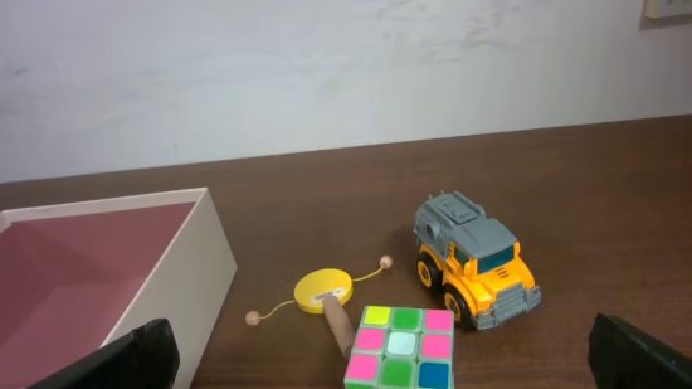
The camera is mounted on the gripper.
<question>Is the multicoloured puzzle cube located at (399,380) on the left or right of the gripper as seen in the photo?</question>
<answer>Right</answer>
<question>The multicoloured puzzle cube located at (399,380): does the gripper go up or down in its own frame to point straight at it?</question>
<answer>Down</answer>
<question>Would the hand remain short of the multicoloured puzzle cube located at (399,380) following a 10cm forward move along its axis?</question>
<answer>No</answer>
